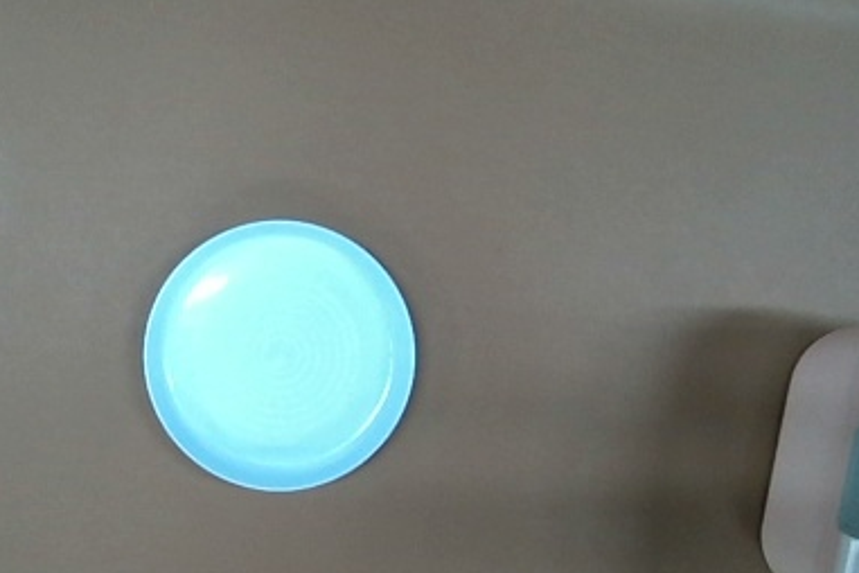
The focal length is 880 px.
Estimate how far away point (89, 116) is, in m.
0.603
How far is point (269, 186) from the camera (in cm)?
61.1
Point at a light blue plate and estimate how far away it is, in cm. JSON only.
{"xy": [278, 332], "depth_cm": 61.3}
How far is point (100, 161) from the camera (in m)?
0.605
